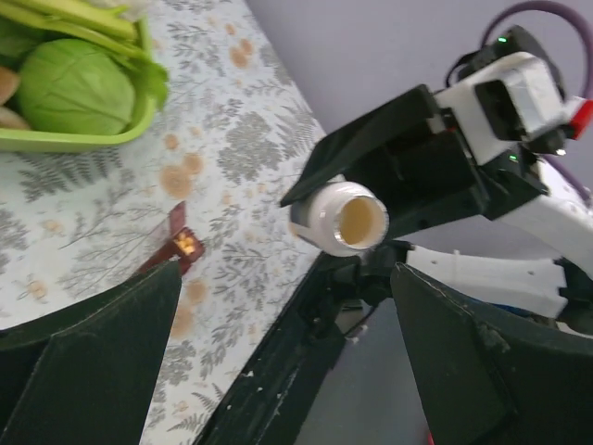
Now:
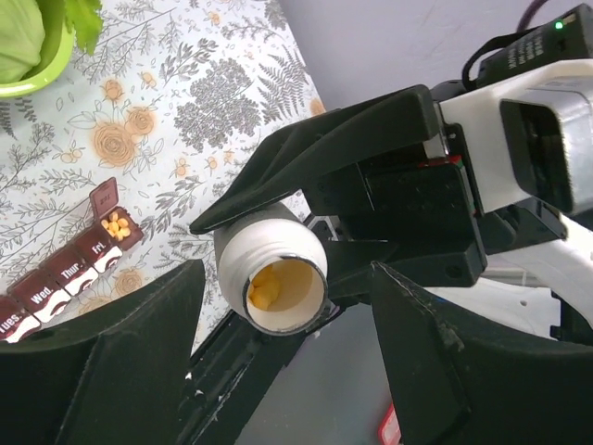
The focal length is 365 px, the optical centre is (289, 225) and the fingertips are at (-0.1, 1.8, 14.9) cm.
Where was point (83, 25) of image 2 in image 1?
[159, 93]
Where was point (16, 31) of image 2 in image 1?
[122, 99]
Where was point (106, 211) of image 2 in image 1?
[177, 230]
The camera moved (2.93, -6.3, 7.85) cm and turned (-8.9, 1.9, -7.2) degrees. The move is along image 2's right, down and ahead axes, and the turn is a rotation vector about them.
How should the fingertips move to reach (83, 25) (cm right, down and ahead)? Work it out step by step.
Match in image 1: (159, 93)
Lens distortion: small
Without the rotation = (159, 93) rotated by (8.9, -1.9, 7.2) degrees = (158, 4)
Shift in x = 158 − 83 = 75 px
Pixels from centre = 158 − 289 = -131 px
Depth = (focal length × move right − pixels from centre × move ahead) ÷ shift = (365 × 2.93 − (-131) × 7.85) ÷ 75 = (1069.45 − (-1028.35)) ÷ 75 = 2097.8 ÷ 75 = 28.0 cm
Right of the camera ≈ -16.0 cm
Down from the camera ≈ -15.6 cm
Offset = (right, down, depth) − fingertips = (-16.0, -15.6, 28.0) − (-0.1, 1.8, 14.9) = (-15.9, -17.4, 13.1) cm
Between the fingers? no
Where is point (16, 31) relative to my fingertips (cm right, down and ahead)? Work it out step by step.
Match in image 1: (122, 99)
Lens distortion: small
Without the rotation = (122, 99) rotated by (8.9, -1.9, 7.2) degrees = (116, 5)
Shift in x = 116 − 16 = 100 px
Pixels from centre = 116 − 289 = -173 px
Depth = (focal length × move right − pixels from centre × move ahead) ÷ shift = (365 × 2.93 − (-173) × 7.85) ÷ 100 = (1069.45 − (-1358.05)) ÷ 100 = 2427.5 ÷ 100 = 24.3 cm
Right of the camera ≈ -18.4 cm
Down from the camera ≈ -13.1 cm
Offset = (right, down, depth) − fingertips = (-18.4, -13.1, 24.3) − (-0.1, 1.8, 14.9) = (-18.3, -14.9, 9.4) cm
Between the fingers? no
